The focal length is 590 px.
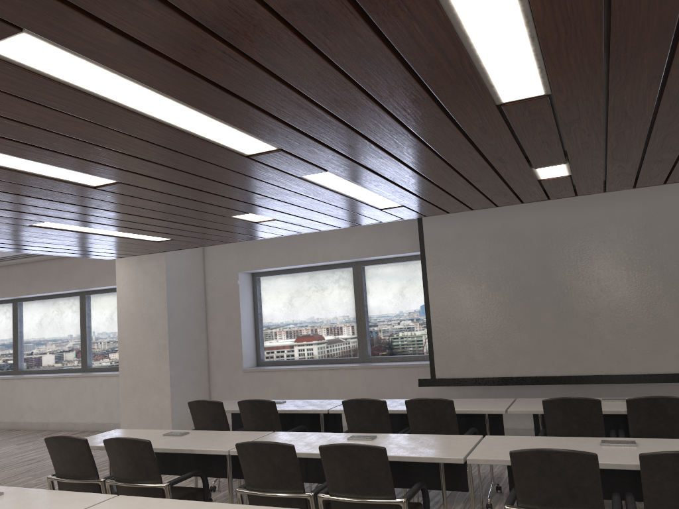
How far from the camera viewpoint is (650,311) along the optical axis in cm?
591

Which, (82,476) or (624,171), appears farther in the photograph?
(624,171)

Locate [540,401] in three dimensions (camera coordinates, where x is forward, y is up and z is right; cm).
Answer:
(482, -120, 165)

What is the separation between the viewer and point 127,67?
1.97 meters

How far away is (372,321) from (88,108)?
6292 millimetres

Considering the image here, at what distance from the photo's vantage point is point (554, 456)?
2.61 m

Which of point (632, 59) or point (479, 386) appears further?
point (479, 386)

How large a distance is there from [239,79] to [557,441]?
2.67 meters

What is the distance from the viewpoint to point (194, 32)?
1762 mm

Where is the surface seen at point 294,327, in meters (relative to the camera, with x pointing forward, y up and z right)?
(8.73, -1.07, -0.66)

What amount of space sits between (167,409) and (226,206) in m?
4.58

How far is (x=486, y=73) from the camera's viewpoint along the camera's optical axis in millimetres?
2253

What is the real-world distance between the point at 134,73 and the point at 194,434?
10.3 feet

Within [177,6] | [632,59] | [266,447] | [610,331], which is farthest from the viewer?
[610,331]

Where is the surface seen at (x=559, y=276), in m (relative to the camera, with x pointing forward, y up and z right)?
(6.28, -0.23, 2.35)

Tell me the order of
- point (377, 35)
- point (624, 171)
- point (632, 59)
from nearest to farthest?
point (377, 35), point (632, 59), point (624, 171)

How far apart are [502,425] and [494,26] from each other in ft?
13.1

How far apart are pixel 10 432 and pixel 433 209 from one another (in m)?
8.86

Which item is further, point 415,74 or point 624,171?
point 624,171

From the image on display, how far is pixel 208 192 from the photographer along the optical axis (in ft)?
12.9

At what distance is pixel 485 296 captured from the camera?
6580mm

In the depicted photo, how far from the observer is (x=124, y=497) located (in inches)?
113

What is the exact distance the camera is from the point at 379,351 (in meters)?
8.16
